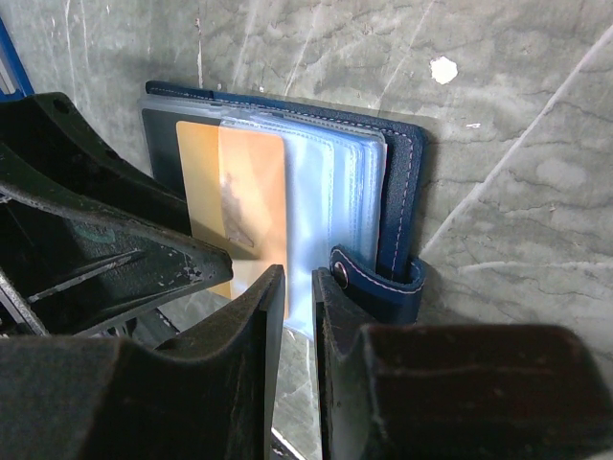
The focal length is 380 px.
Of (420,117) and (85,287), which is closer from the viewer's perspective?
(420,117)

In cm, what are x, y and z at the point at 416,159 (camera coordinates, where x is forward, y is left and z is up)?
(11.0, -3.0, 2.0)

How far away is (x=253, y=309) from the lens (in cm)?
9.7

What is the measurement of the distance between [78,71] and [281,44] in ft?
0.721

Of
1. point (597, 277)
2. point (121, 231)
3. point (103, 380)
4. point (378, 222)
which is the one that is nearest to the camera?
point (103, 380)

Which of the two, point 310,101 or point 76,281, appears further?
point 76,281

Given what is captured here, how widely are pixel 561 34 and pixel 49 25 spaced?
1.138 feet

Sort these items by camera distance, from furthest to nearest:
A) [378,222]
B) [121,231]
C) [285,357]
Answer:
[285,357], [121,231], [378,222]

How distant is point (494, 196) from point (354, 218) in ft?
0.140

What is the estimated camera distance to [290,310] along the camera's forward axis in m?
0.167

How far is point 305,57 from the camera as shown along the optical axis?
5.16 inches

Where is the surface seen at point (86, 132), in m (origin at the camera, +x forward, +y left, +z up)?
(0.183, 0.111, 0.046)

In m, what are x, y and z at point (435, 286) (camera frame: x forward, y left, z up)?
(0.125, -0.040, -0.019)

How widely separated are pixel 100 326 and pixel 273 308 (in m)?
0.094

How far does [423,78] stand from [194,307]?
0.730ft

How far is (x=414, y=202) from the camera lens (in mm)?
116

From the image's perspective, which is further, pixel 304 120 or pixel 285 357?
pixel 285 357

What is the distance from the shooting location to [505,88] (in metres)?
0.092

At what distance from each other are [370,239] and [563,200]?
5.5 centimetres

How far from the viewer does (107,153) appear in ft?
0.600

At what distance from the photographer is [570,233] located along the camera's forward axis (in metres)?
0.093

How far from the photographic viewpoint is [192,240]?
159 millimetres

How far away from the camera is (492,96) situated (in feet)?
0.311
